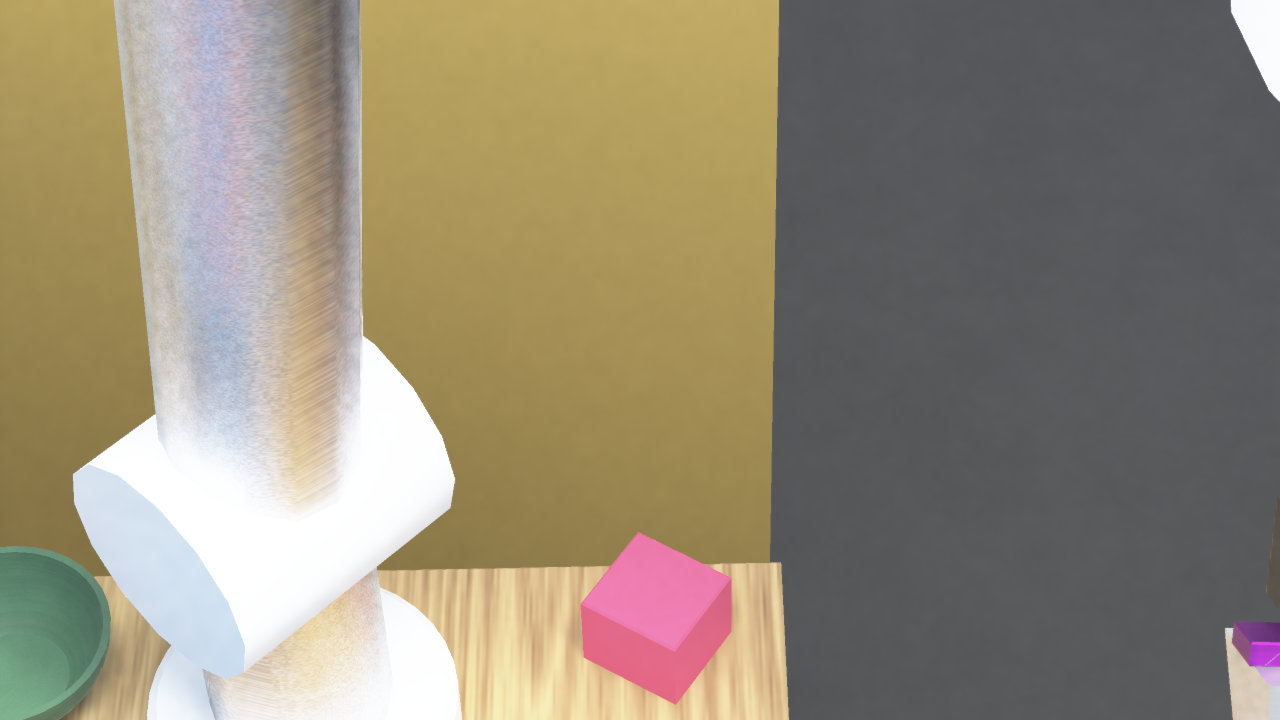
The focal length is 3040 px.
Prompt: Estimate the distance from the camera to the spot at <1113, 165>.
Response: I'd say 2.59 m.

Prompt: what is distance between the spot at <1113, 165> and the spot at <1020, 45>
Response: Looks like 0.17 m.

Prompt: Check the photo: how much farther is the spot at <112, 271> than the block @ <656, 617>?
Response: About 0.36 m further away.

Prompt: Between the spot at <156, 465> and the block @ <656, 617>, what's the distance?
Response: 0.24 m

